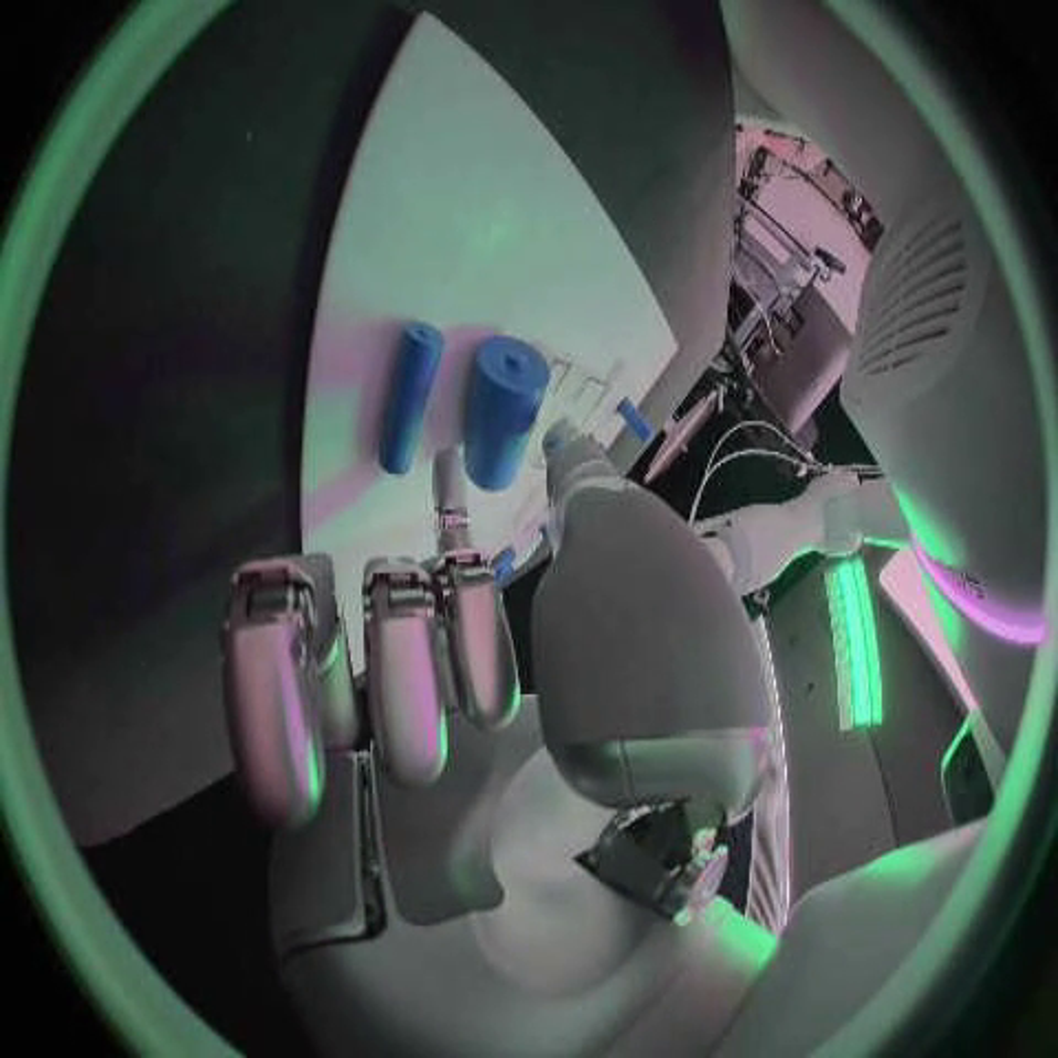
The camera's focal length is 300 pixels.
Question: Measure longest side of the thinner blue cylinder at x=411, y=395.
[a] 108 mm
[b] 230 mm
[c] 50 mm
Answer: [c]

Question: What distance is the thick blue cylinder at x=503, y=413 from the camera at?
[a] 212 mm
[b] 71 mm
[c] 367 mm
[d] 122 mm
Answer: [d]

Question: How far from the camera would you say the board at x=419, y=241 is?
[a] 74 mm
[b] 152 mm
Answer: [a]

